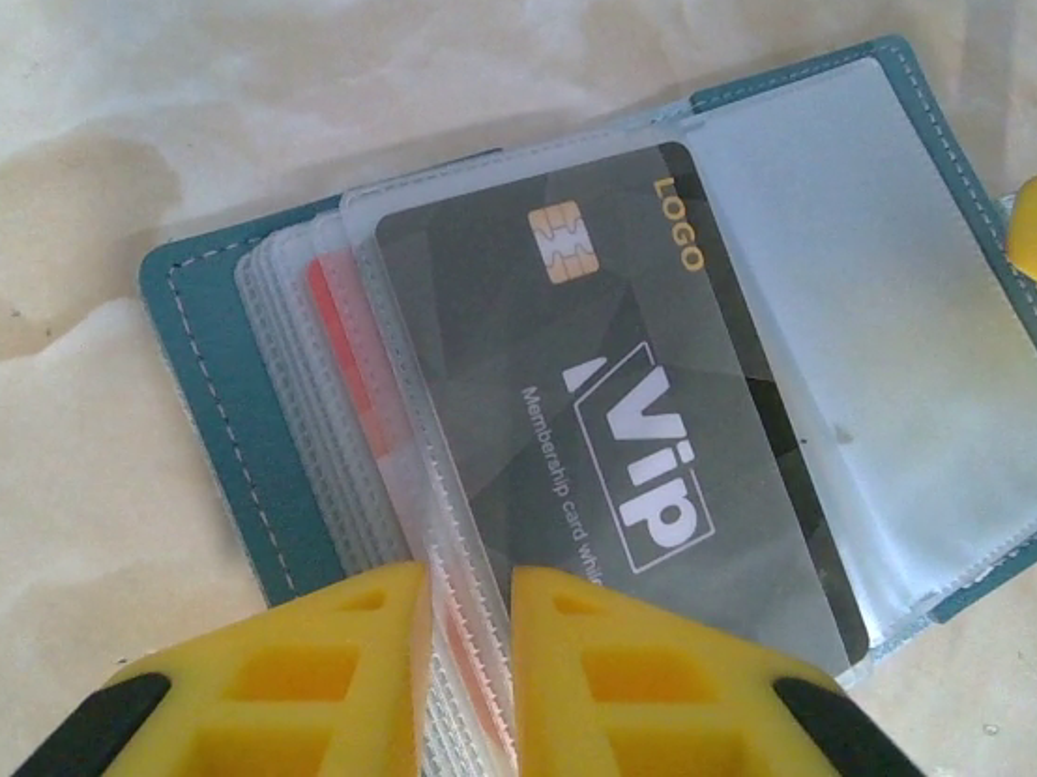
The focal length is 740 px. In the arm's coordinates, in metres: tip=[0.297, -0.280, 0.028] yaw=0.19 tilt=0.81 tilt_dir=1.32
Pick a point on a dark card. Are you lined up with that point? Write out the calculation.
Dark card: pixel (628, 442)
Where the gripper would land if lowered straight down: (469, 602)
Offset right in the picture ≈ 0.023 m
Offset up in the picture ≈ 0.021 m
Picture right, in the arm's axes = (cos(yaw), sin(yaw)) = (cos(0.19), sin(0.19)) = (0.982, 0.189)
Picture up, in the arm's axes = (-sin(yaw), cos(yaw)) = (-0.189, 0.982)
Move = offset right × picture right + offset up × picture up = 0.023 × (0.982, 0.189) + 0.021 × (-0.189, 0.982) = (0.019, 0.025) m
Goal = tip + move = (0.297, -0.280) + (0.019, 0.025) = (0.316, -0.255) m
Length of the move = √(0.019² + 0.025²) = 0.031 m
Lined up (within 0.02 m)? 0.031 ≥ 0.02, so no
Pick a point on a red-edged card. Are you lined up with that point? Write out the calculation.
Red-edged card: pixel (335, 347)
Where the gripper would land if lowered straight down: (469, 602)
Offset right in the picture ≈ -0.018 m
Offset up in the picture ≈ 0.031 m
Picture right, in the arm's axes = (cos(yaw), sin(yaw)) = (cos(0.19), sin(0.19)) = (0.982, 0.189)
Picture up, in the arm's axes = (-sin(yaw), cos(yaw)) = (-0.189, 0.982)
Move = offset right × picture right + offset up × picture up = -0.018 × (0.982, 0.189) + 0.031 × (-0.189, 0.982) = (-0.024, 0.027) m
Goal = tip + move = (0.297, -0.280) + (-0.024, 0.027) = (0.273, -0.253) m
Length of the move = √((-0.024)² + 0.027²) = 0.036 m
Lined up (within 0.02 m)? 0.036 ≥ 0.02, so no
